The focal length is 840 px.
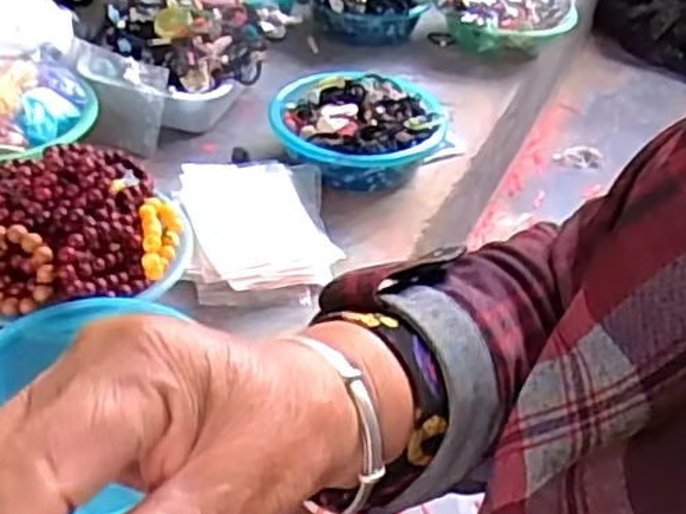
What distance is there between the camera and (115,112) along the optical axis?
1093 millimetres

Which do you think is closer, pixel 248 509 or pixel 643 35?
pixel 248 509

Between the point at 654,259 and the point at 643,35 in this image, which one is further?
the point at 643,35

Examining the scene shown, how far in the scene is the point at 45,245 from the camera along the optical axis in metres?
0.752

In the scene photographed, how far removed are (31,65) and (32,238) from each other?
0.394m

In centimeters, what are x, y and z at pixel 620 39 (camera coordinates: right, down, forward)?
(67.6, -53.1, 202.8)

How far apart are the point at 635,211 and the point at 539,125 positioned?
1430mm

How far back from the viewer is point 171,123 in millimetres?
1122

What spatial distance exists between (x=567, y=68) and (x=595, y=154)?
0.307 m

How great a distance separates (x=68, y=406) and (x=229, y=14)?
105.4cm

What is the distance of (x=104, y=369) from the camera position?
0.204 metres

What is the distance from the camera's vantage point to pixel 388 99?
3.578 feet

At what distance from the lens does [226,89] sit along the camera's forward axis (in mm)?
1126

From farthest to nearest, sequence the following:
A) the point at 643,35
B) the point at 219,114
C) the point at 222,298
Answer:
the point at 643,35, the point at 219,114, the point at 222,298

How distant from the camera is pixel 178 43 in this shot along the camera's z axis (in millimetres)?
1123

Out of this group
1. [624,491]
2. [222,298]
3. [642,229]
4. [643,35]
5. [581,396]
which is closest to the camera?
[624,491]

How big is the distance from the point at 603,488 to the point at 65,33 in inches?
51.03

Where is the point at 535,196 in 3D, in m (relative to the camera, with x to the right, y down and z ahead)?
(0.339, -0.108, 1.474)

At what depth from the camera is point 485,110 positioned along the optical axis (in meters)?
1.250

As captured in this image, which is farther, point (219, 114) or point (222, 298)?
point (219, 114)

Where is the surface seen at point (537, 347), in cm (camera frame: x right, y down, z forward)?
(7.5, 3.5, 32.8)

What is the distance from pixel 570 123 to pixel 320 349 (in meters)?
1.486

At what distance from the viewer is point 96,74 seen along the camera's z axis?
1.118m
